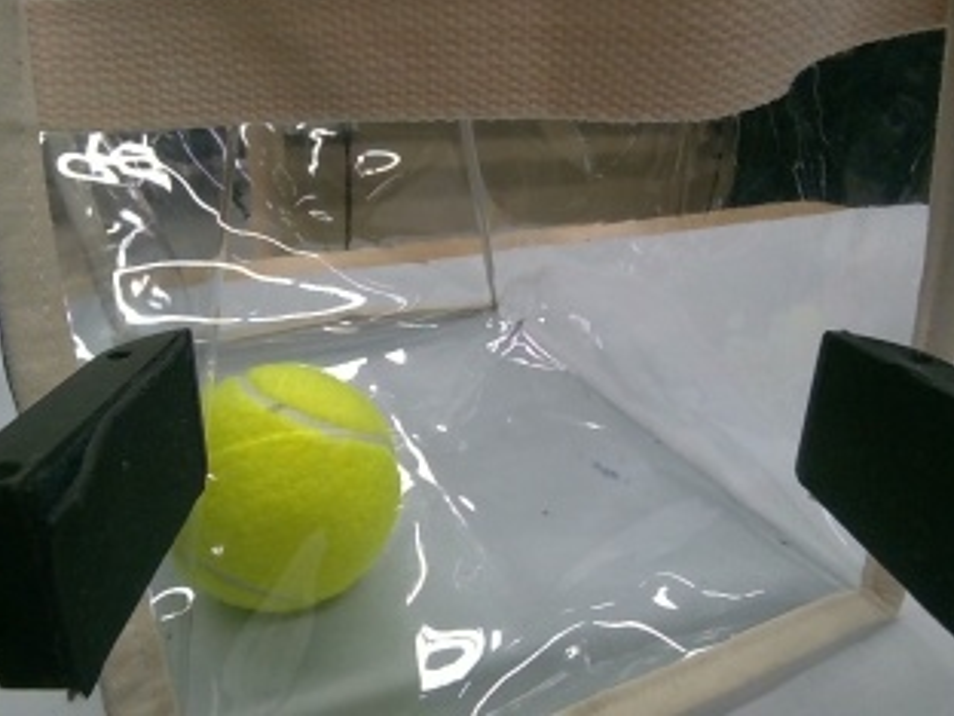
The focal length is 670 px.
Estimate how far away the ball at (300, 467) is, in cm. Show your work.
Real size ~ 7.0 cm
Edges: (269, 611), (321, 372)
Size in pixels = sqrt((321 - 269)**2 + (611 - 372)**2) = 245 px
Depth = focal length * real size / size in pixels = 670 * 7.0 / 245 = 19.1 cm
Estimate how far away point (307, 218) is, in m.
0.480
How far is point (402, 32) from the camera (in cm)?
11.6
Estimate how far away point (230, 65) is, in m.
0.118
